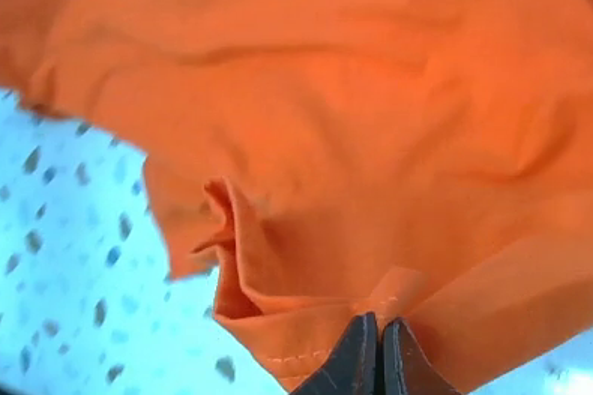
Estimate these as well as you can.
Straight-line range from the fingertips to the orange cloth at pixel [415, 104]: 7.5in.
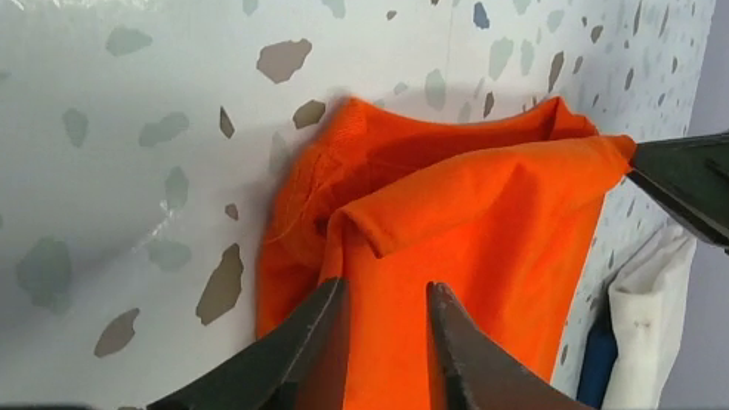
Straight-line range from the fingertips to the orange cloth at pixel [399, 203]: 1.1in.
